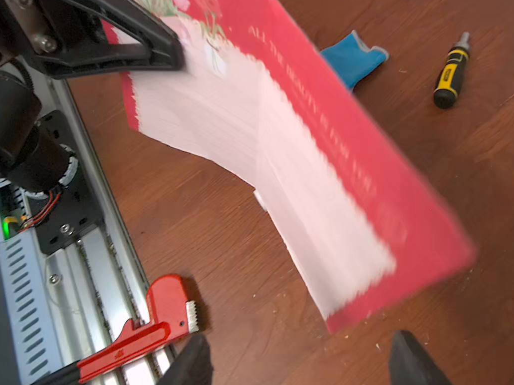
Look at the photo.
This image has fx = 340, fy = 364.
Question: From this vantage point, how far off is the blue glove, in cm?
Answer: 45.8

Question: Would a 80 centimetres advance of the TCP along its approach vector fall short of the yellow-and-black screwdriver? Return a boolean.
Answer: false

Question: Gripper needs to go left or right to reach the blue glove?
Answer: right

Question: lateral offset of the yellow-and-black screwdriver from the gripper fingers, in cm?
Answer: right: 18.5

